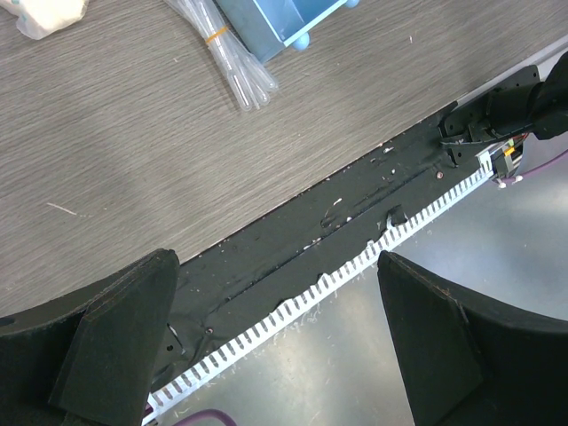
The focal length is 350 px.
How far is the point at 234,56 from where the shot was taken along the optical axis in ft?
1.049

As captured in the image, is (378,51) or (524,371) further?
(378,51)

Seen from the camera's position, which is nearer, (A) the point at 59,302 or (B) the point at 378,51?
(A) the point at 59,302

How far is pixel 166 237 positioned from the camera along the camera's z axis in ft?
1.119

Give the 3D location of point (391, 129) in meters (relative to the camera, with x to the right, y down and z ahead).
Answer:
(0.132, -0.106, 0.429)

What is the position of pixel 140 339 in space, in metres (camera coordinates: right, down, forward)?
(-0.045, 0.039, 0.109)

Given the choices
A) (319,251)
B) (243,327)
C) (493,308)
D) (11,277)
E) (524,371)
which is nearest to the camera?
(524,371)

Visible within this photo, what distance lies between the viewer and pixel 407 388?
117 millimetres

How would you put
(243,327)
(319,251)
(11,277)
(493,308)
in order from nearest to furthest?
(493,308) < (11,277) < (243,327) < (319,251)

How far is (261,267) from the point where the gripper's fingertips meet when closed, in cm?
24.0

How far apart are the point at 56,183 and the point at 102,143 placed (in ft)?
0.170

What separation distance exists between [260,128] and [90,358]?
1.017 ft

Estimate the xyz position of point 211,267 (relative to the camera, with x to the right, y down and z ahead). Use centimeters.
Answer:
(-7.6, 5.5, 36.3)

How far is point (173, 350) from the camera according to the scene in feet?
1.169

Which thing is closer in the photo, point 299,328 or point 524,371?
point 524,371

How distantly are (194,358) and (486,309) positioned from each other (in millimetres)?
342

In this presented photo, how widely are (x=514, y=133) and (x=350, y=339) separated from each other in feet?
1.125

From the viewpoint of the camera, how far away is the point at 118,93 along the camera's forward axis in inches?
12.16

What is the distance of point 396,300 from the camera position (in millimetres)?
127

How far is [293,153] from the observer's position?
0.382 metres

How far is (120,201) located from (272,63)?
0.206 meters

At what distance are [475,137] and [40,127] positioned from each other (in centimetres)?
49.8

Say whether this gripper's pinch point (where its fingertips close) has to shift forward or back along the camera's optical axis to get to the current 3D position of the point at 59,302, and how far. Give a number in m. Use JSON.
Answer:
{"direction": "back", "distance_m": 0.062}

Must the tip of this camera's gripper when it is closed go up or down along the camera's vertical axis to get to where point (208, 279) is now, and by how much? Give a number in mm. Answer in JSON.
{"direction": "down", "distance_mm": 49}

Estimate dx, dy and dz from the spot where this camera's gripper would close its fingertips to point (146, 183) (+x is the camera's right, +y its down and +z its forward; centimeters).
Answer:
(-12.7, -4.8, 17.9)

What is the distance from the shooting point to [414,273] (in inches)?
4.44

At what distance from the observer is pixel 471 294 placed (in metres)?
0.096
